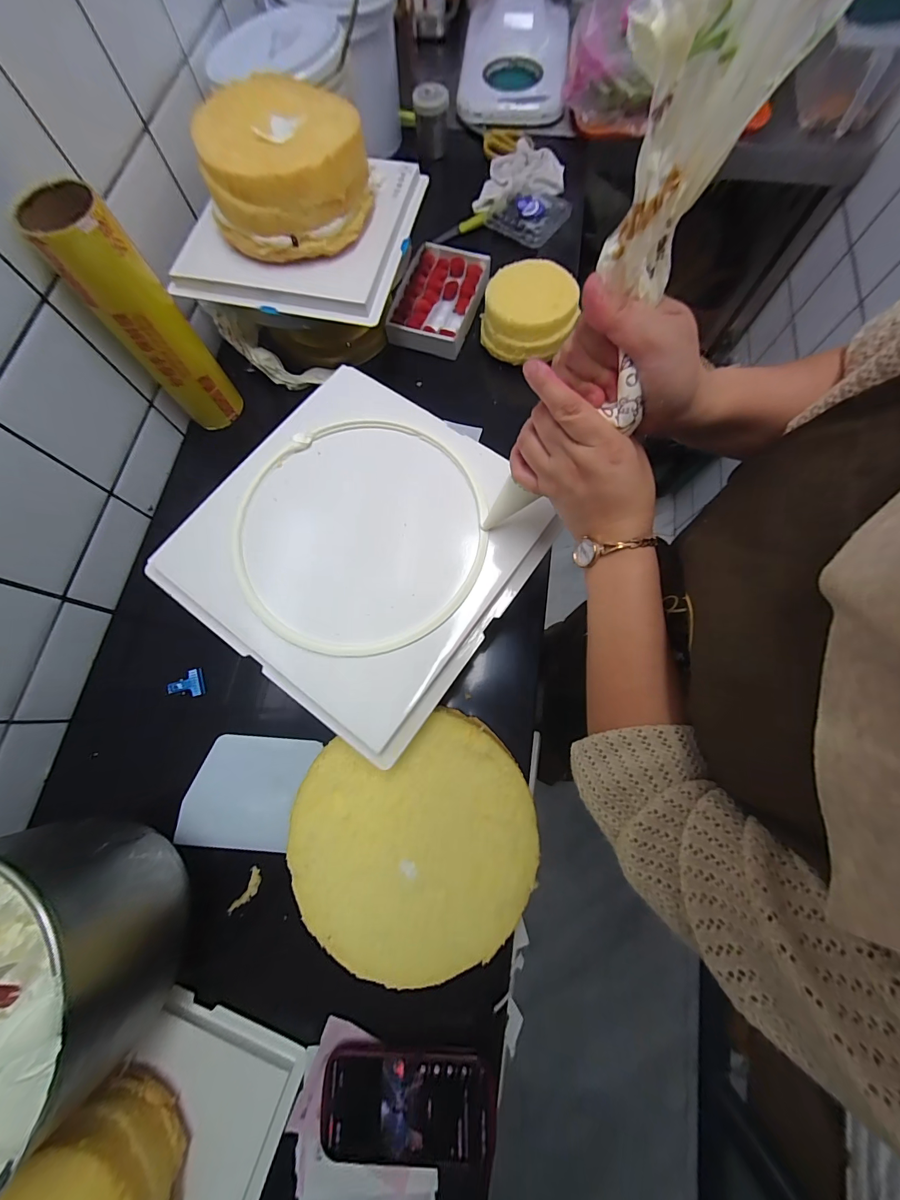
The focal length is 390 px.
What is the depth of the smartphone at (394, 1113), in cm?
37.4
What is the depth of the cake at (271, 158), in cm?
47.6
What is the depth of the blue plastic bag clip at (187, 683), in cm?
50.0
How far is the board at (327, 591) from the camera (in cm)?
40.2
